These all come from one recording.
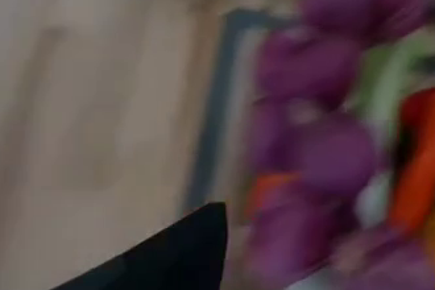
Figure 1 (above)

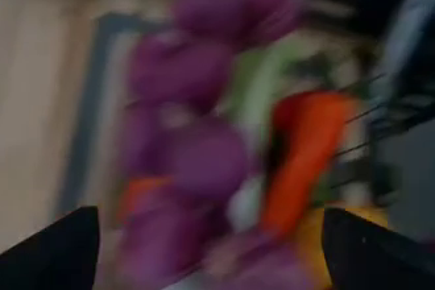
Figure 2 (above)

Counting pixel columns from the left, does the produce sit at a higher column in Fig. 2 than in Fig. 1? no
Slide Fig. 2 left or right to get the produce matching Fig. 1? right
